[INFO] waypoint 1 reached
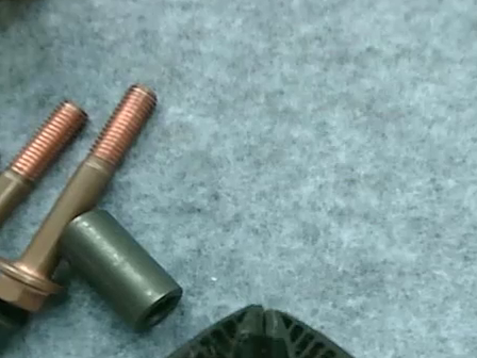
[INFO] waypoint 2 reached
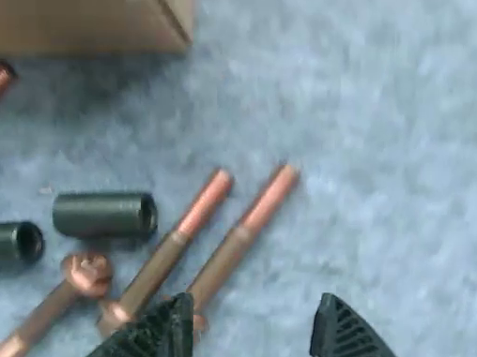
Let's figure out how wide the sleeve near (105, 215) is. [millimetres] 16 mm
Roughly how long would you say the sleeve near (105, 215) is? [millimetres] 37 mm
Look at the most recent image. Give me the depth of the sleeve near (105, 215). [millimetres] 148 mm
